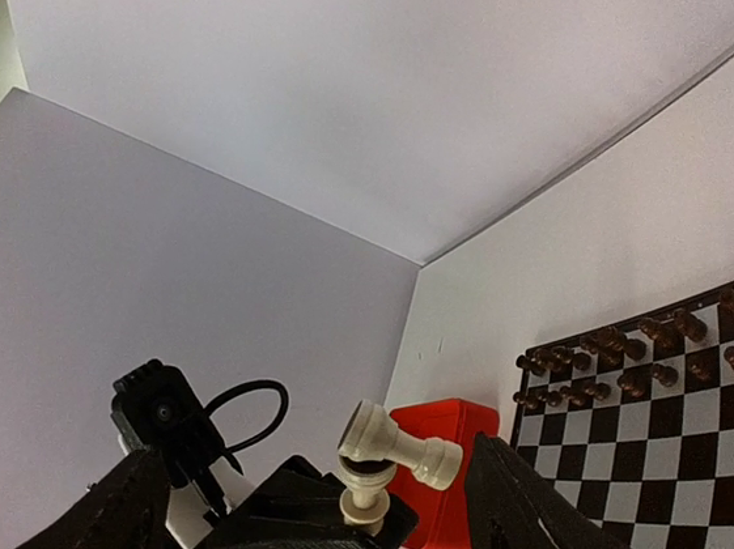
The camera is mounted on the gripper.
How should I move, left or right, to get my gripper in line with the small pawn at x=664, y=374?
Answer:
right
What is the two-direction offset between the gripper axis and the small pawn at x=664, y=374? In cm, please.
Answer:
right by 25.6 cm, down by 11.2 cm
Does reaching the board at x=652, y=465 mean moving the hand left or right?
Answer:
right
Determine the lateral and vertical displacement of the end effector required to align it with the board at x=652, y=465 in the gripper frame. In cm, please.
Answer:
right by 24.6 cm, down by 16.5 cm
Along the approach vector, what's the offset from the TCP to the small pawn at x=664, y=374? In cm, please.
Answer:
around 12.1 cm
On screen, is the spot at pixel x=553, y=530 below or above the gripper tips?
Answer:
below
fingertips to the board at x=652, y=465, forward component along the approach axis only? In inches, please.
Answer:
around 3.0 in
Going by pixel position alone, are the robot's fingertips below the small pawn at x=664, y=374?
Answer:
yes
